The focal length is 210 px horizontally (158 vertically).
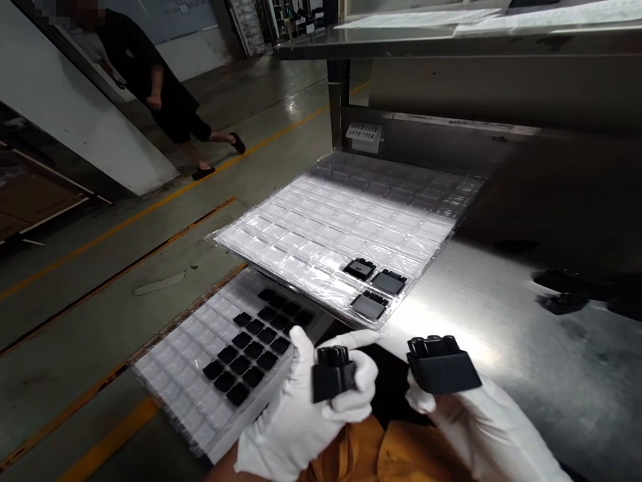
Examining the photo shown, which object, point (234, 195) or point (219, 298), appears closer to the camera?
point (219, 298)

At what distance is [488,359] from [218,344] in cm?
74.3

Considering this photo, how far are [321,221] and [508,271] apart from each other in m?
0.438

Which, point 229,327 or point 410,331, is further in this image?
point 229,327

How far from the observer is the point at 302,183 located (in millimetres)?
623

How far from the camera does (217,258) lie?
147.9cm

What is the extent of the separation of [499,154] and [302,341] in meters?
0.675

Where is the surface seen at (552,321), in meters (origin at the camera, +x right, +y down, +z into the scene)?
(0.433, 0.201, 0.432)

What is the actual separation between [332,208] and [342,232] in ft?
0.335

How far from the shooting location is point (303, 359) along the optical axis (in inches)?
7.27

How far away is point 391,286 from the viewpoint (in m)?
0.394

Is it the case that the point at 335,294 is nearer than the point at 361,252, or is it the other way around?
the point at 335,294

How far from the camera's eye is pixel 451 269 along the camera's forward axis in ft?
1.632

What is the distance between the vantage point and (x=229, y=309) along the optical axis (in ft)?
2.554

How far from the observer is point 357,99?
0.570 metres

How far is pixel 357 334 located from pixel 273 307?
59.4 cm

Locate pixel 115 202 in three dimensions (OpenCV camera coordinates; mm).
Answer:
(-2122, -524, 2040)

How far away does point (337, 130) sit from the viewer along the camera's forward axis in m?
0.650

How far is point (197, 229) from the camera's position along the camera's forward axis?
1688 mm

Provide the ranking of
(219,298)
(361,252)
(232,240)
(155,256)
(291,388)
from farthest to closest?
(155,256) > (219,298) > (232,240) > (361,252) > (291,388)

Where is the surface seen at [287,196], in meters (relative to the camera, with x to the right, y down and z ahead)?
(-0.095, -0.165, 0.593)

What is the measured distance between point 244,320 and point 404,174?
0.810 metres

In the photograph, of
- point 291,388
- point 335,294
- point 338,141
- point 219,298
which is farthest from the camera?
point 219,298
